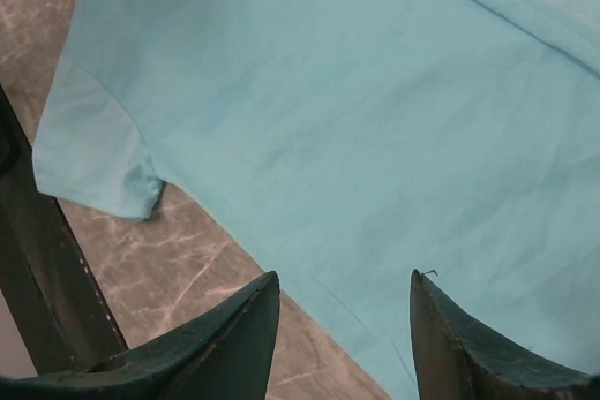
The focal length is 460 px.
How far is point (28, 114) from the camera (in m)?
0.470
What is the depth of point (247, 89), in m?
0.350
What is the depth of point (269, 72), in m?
0.342
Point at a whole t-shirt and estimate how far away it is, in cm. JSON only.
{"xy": [494, 121], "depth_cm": 27.6}
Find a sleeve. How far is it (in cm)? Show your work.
Location: (91, 160)
Endpoints: (85, 205), (117, 101)
Size in the image = sqrt((117 - 85)**2 + (205 - 101)**2) = 109 px
Real size ~ 10.1 cm
Distance from the camera = focal length * real size / size in the image = 460 * 10.1 / 109 = 42.6 cm
